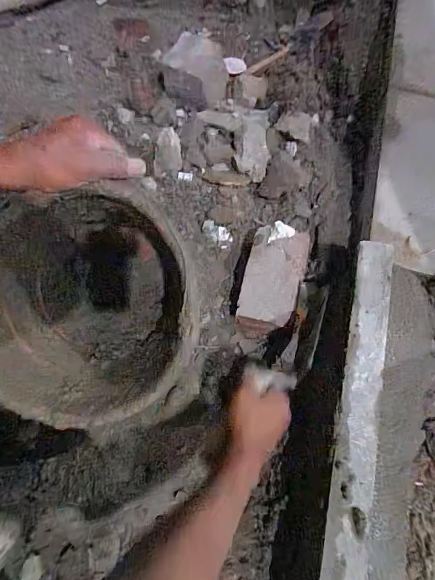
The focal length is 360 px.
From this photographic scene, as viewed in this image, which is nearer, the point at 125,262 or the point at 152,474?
the point at 152,474

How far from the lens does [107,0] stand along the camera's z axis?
99.4cm

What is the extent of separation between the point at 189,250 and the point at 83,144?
33.7cm

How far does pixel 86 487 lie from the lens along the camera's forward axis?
0.524 metres

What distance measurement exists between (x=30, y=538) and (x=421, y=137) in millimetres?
922

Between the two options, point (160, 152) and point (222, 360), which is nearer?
point (222, 360)

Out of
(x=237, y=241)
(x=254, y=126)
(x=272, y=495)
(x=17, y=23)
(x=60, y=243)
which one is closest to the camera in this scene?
(x=272, y=495)

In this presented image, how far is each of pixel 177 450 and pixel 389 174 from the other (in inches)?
23.41

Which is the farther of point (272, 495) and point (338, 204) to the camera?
point (338, 204)

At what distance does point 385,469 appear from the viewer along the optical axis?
16.53 inches

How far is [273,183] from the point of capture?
74.1 centimetres

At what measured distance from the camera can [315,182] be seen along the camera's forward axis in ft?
2.416

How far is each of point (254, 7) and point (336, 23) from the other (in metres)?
0.221

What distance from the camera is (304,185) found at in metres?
0.733

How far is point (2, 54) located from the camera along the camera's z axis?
933 mm

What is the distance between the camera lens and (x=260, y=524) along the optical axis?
1.583 feet

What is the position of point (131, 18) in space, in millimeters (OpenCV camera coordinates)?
(-212, -697, 1001)

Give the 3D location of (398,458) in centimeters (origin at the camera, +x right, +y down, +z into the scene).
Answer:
(23.6, 22.0, 43.0)

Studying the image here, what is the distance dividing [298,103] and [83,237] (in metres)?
0.575

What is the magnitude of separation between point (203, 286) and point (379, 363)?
323mm

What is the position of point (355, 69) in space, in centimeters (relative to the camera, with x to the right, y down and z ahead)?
(32.1, -49.4, 82.9)

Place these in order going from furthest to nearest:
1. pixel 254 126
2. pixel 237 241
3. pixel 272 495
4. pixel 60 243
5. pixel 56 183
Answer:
1. pixel 254 126
2. pixel 237 241
3. pixel 60 243
4. pixel 272 495
5. pixel 56 183

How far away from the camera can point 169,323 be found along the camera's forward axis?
23.24 inches
